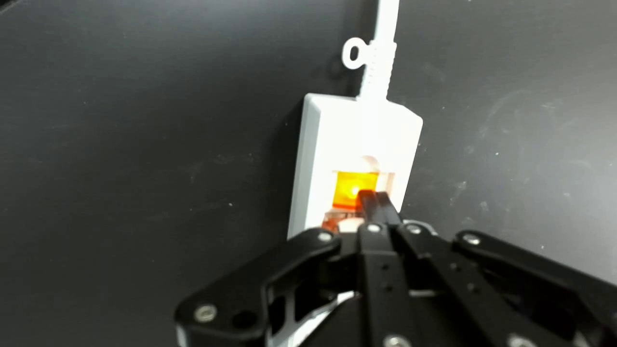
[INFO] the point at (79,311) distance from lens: 209 millimetres
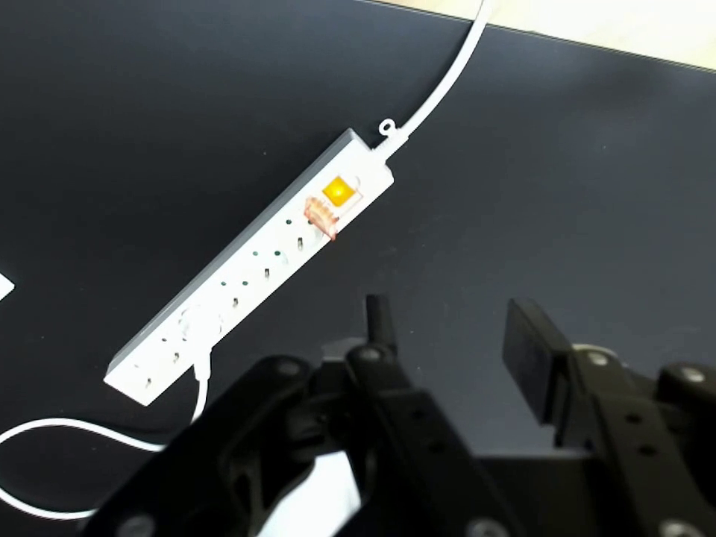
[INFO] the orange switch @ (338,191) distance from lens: 446 millimetres
